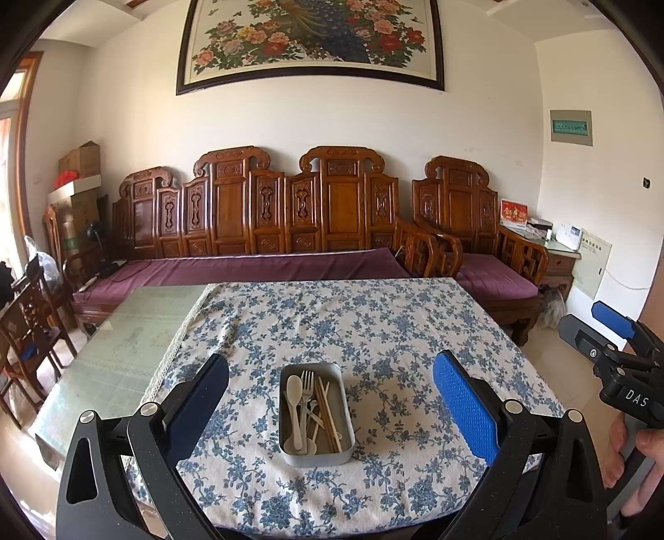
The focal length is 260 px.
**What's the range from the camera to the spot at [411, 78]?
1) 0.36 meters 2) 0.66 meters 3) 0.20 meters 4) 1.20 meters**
4) 1.20 meters

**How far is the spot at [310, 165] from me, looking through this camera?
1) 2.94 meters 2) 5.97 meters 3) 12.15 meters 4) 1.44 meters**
4) 1.44 meters

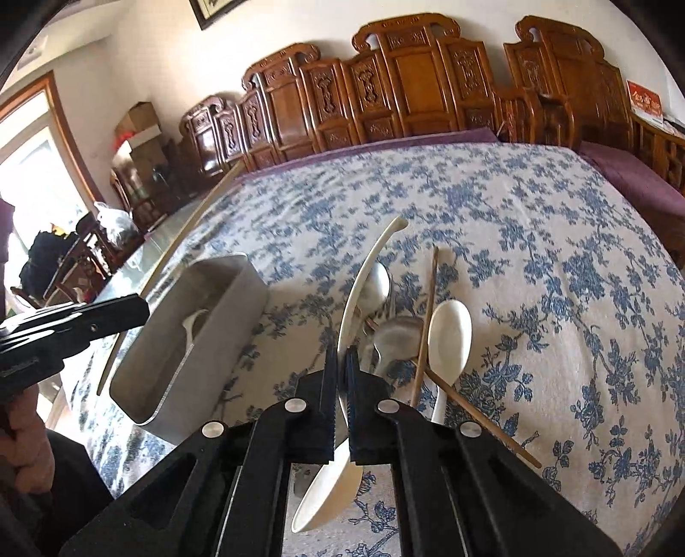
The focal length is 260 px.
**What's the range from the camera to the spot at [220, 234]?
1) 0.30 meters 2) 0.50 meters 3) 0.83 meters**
2) 0.50 meters

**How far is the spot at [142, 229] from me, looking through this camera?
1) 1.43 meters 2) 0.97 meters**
1) 1.43 meters

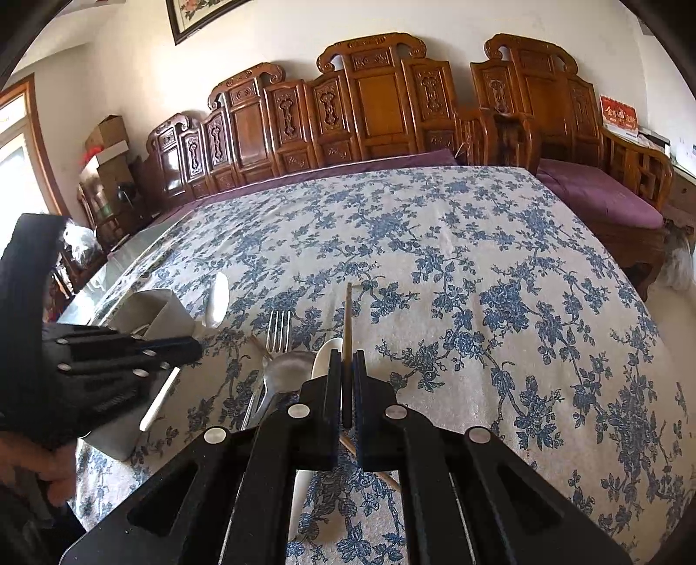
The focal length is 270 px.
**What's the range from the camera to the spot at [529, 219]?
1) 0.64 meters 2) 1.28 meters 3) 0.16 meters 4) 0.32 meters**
4) 0.32 meters

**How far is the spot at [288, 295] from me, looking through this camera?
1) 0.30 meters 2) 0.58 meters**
1) 0.30 meters

